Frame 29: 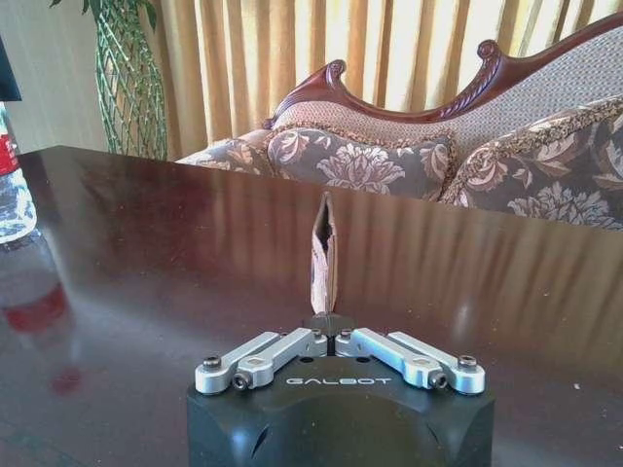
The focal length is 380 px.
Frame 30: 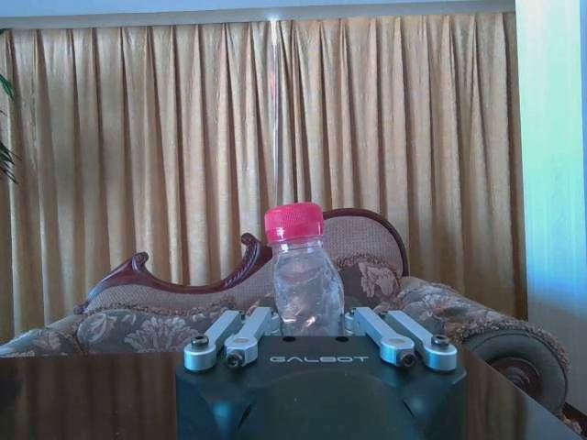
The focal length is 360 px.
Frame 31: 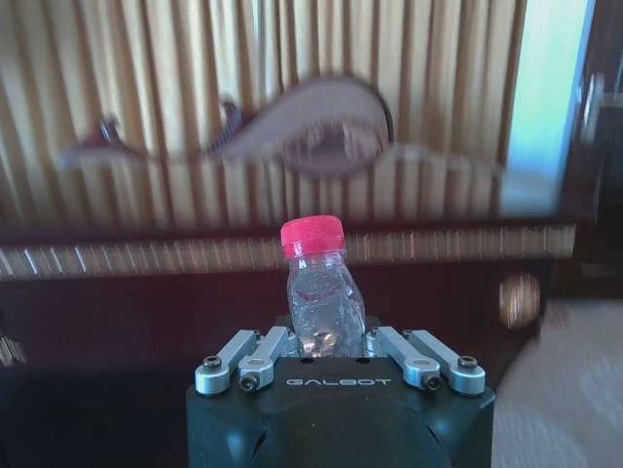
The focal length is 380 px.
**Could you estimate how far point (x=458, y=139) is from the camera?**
Point (x=458, y=139) lies at roughly 230.1 centimetres from the camera.

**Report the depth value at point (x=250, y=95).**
The depth of point (x=250, y=95) is 218.5 centimetres.

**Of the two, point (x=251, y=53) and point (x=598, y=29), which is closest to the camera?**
Of point (x=251, y=53) and point (x=598, y=29), the one in front from the camera's view is point (x=598, y=29).

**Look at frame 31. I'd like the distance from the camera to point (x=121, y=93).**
The depth of point (x=121, y=93) is 214.9 centimetres.

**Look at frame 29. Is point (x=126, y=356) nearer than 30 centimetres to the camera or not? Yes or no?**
Yes.

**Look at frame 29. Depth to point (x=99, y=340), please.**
The range from the camera to point (x=99, y=340) is 24.2 centimetres.

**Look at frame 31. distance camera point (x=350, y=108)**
From where the picture was taken, point (x=350, y=108) is about 176.3 centimetres away.

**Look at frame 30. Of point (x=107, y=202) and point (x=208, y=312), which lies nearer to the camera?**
Point (x=107, y=202) and point (x=208, y=312) differ in depth, and the closer of them is point (x=208, y=312).

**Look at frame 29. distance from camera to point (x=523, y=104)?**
The camera sees point (x=523, y=104) at a depth of 131.4 centimetres.

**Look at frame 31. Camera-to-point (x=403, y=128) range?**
In camera coordinates, point (x=403, y=128) has a depth of 229.0 centimetres.

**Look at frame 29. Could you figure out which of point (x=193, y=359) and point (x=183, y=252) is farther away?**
For point (x=193, y=359) versus point (x=183, y=252), the deeper object is point (x=183, y=252).

